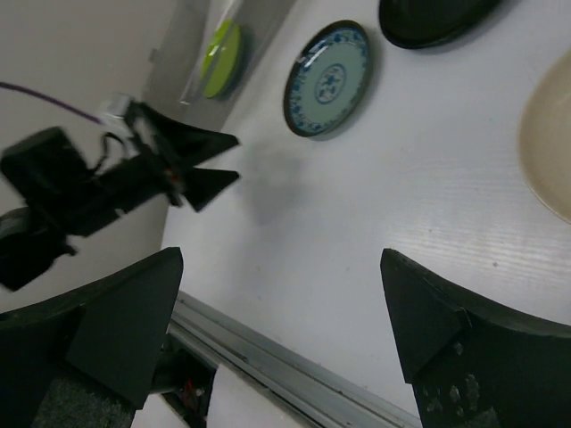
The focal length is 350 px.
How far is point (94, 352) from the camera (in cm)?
8.5
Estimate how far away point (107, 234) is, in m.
0.778
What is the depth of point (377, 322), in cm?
33.5
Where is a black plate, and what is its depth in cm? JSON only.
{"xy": [413, 24], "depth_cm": 35.8}
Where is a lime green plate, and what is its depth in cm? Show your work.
Location: (223, 73)
Opposite edges: (210, 97), (232, 23)
Span in pixels = sqrt((232 - 210)**2 + (97 - 23)**2) = 77 px
Real span ~ 13.9 cm
Distance = focal length * real span / span in pixels = 350 * 13.9 / 77 = 63.2 cm
